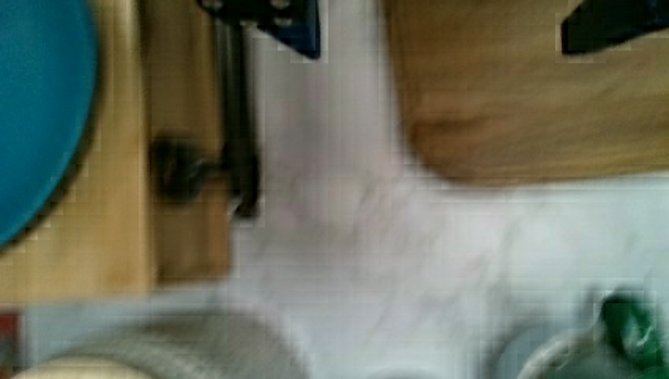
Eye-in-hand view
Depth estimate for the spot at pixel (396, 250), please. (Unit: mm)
376 mm

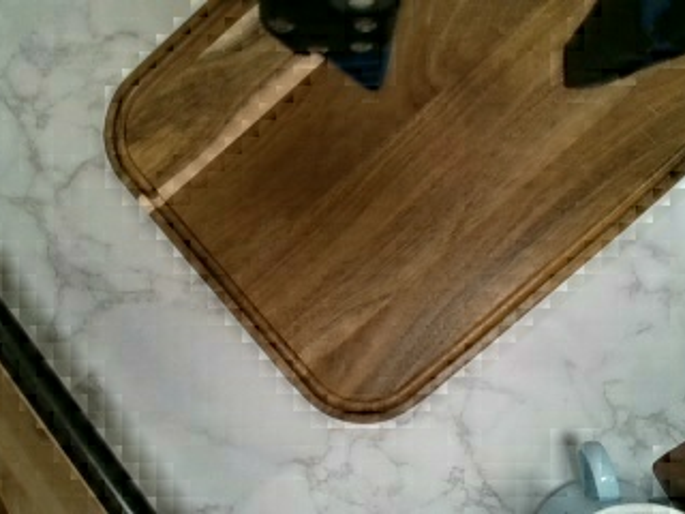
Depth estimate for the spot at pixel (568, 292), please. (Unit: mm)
453 mm

